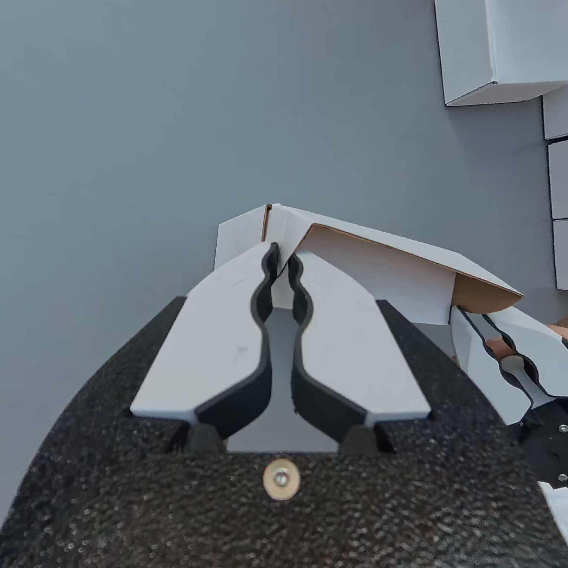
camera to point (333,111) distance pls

27.7cm

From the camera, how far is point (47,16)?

18.7cm

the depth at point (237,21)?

23.3cm

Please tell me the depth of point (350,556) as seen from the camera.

4.3cm

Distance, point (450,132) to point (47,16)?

37.6cm

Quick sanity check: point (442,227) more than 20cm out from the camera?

yes

